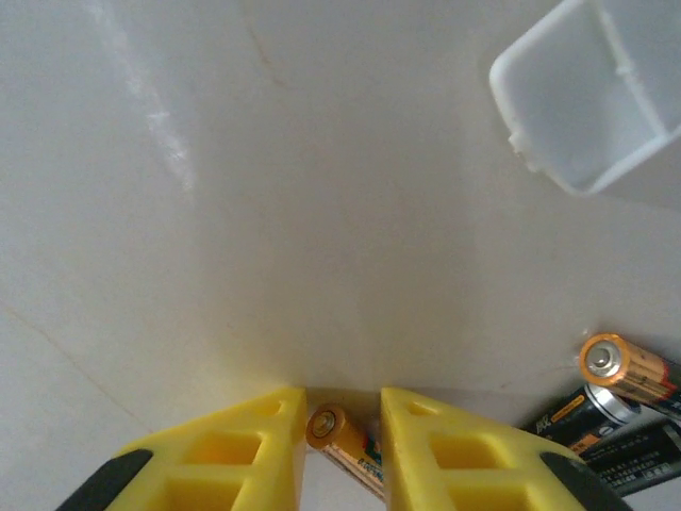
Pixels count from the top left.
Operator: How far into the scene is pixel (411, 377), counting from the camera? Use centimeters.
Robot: 8.7
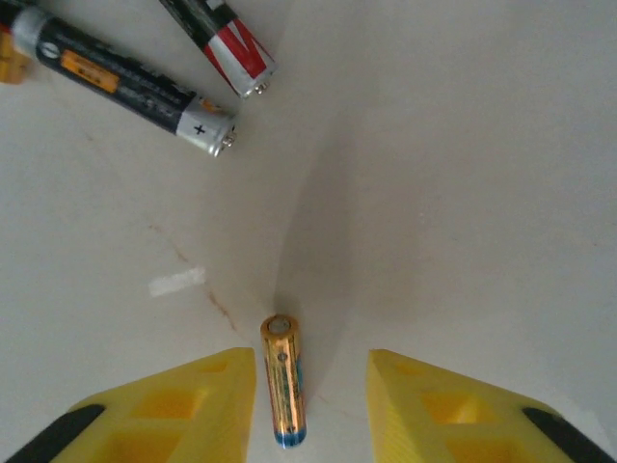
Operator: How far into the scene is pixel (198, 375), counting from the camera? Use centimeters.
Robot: 7.5
